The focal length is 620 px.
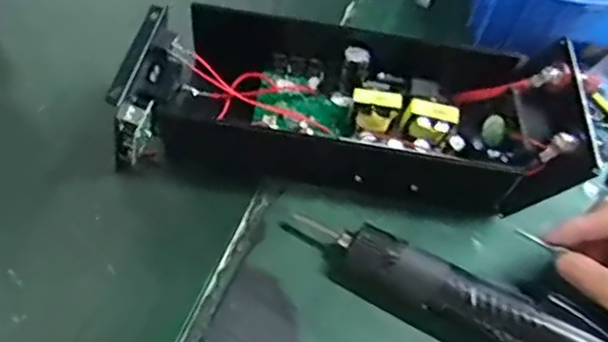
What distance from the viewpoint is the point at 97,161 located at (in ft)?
1.475

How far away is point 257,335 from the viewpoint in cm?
39.9

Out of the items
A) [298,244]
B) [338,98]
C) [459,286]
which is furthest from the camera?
[338,98]

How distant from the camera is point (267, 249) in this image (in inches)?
16.92

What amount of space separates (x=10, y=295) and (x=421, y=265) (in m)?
0.276

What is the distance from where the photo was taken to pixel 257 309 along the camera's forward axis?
407 millimetres

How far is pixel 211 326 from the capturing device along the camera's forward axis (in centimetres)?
40.1

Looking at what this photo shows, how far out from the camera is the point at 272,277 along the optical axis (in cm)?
41.9

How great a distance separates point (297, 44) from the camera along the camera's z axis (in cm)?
46.8

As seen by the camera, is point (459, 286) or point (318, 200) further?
point (318, 200)

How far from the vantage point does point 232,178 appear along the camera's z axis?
463 millimetres

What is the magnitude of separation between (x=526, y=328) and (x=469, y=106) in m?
0.162

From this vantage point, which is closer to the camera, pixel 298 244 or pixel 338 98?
pixel 298 244

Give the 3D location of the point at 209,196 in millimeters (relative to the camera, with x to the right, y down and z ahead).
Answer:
(-69, 19, 457)

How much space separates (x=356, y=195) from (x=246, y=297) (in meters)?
0.107

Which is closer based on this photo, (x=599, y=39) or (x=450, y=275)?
(x=450, y=275)

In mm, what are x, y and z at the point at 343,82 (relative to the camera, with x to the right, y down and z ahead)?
(30, -67, 477)

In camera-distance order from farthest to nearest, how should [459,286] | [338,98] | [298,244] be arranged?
[338,98] > [298,244] > [459,286]

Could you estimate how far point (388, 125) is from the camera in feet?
1.472

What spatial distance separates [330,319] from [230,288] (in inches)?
2.71

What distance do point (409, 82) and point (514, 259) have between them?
0.147 m

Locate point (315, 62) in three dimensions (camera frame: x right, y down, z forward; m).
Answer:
(0.008, -0.083, 0.481)

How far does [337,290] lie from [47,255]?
0.668 ft
